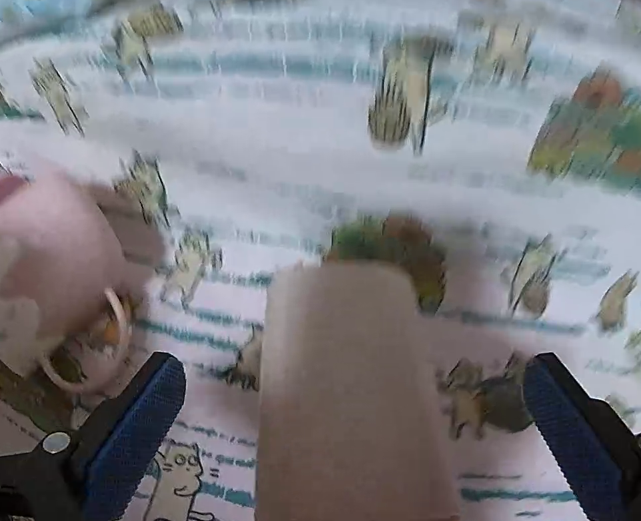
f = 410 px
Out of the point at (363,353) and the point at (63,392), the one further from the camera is the point at (63,392).
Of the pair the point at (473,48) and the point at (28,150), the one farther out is the point at (28,150).
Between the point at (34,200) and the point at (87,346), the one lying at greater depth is the point at (87,346).
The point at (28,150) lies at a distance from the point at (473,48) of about 28.1cm.
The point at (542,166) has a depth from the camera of 17.2cm.
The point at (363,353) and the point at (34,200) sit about 17.4cm from each other.
